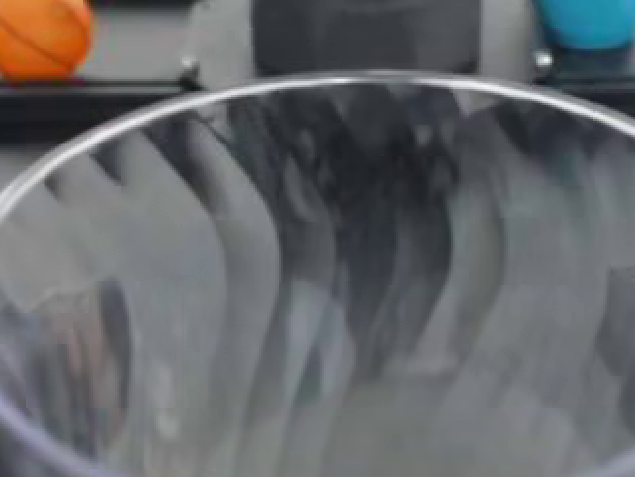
Q1. How far away does the surface at column 175, row 26 sit from the point where this was shot, in centimetres? Roughly is fine. Return JSON.
A1. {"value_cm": 77}

Q2. How far away does the surface at column 325, row 58 sit from the point where this was shot, in centimetres? Roughly is fine. Return JSON.
A2. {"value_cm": 65}

Q3. How far away does the surface at column 574, row 28 sit from the point where this was shot, in centimetres? Roughly is fine. Return JSON.
A3. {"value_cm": 73}

Q4. How far away does the surface at column 115, row 58 sit from the point where this was shot, in centimetres? Roughly is fine. Return JSON.
A4. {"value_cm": 74}

Q5. How far away does the surface at column 325, row 20 sit from the point where this was shot, in centimetres? Roughly is fine. Return JSON.
A5. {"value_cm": 64}

Q6. How far away does the surface at column 173, row 40 sit from the point where this was shot, in centimetres? Roughly is fine. Return JSON.
A6. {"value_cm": 76}

Q7. Distance of the surface at column 325, row 58 relative to the surface at column 325, row 20, in centimetres? Roughly is fine. Return JSON.
A7. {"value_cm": 2}

